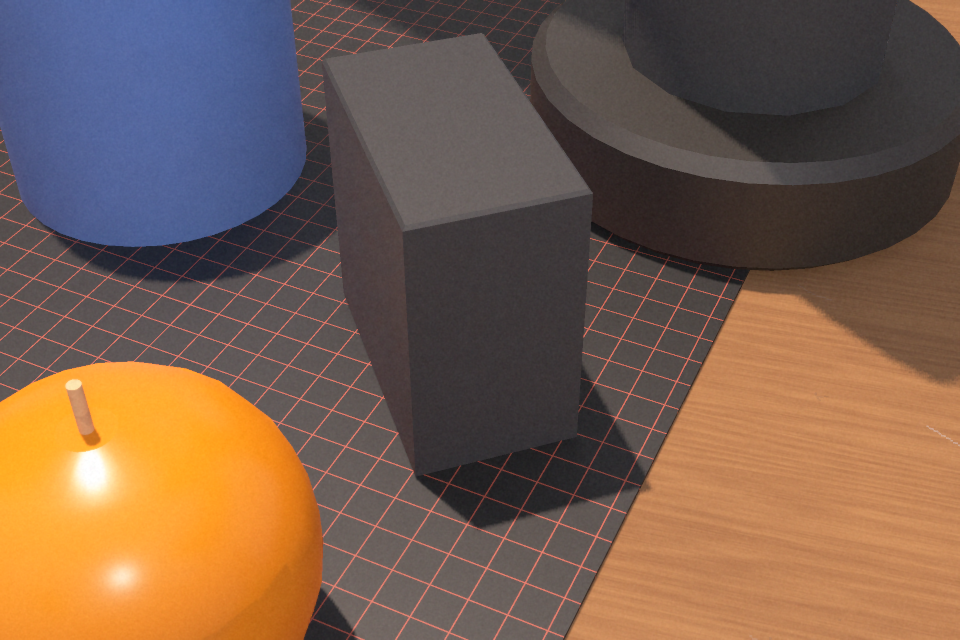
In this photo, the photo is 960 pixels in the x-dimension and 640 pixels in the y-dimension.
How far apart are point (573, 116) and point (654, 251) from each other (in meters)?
0.043

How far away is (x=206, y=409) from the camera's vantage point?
0.719ft

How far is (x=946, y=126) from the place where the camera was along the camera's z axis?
33.7 centimetres

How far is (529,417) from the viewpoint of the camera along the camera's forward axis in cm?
28.8

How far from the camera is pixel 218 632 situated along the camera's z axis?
20.4 cm

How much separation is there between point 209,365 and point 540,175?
0.109 metres

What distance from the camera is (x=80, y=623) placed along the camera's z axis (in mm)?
196

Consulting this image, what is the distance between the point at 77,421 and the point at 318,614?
3.04 inches

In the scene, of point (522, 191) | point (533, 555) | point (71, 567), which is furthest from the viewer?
point (533, 555)

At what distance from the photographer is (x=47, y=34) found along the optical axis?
1.026 ft

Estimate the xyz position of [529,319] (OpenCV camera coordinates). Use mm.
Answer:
(10, 0, 269)

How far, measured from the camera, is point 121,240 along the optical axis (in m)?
0.353

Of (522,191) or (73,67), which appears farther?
(73,67)

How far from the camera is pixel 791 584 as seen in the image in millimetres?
268

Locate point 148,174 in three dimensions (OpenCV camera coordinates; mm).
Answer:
(-88, -39, 339)

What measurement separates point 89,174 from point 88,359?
0.053m

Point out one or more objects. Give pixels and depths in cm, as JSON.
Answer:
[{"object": "box", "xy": [459, 248], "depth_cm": 25.0}]

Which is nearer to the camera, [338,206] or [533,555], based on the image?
[533,555]
